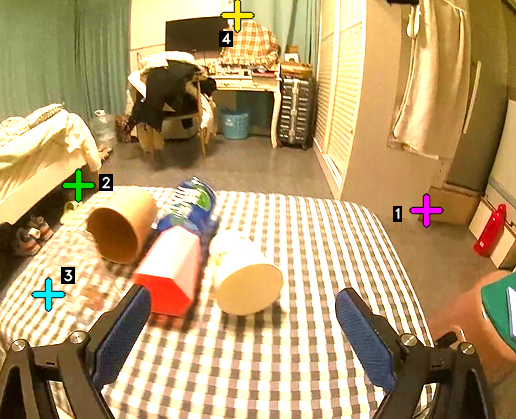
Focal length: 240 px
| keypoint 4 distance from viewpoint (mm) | 2010 |
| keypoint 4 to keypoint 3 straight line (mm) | 2887 |
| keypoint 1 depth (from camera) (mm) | 1339 |
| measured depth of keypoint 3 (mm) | 215 |
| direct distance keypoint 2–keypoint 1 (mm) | 2481 |
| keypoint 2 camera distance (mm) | 1420 |
